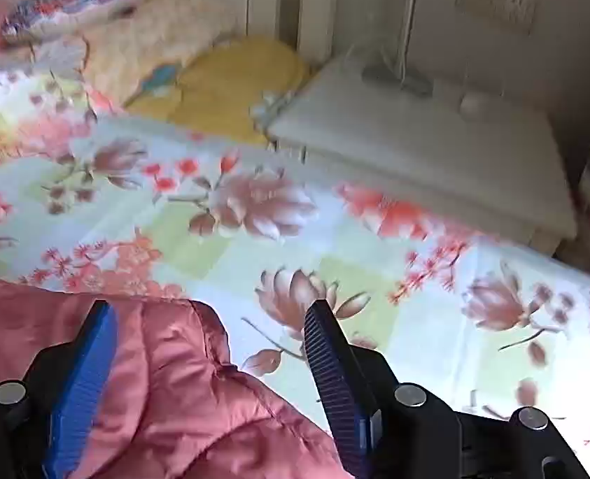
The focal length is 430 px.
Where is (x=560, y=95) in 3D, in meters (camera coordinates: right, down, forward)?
(0.625, -0.303, 0.817)

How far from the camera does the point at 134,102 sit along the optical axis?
747mm

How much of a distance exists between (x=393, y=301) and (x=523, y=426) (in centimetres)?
19.3

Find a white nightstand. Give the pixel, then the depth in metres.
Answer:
[419, 143], 0.691 metres

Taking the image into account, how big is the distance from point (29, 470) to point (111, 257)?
22.1 centimetres

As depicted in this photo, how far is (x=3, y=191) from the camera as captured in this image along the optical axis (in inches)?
11.54

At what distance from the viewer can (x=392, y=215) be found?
31.9cm

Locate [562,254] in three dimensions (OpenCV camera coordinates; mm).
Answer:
(472, 35, 652)

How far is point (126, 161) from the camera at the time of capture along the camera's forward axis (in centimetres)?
33.3

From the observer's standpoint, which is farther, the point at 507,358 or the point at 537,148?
the point at 537,148

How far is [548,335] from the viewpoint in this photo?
10.05 inches

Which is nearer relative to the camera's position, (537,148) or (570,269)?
(570,269)

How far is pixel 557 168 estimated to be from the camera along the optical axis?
0.696m

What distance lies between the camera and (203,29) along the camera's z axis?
891 mm

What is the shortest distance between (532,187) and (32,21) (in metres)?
0.984

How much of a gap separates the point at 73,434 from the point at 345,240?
0.787 feet

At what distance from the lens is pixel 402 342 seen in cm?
24.5

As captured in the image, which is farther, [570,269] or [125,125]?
[125,125]
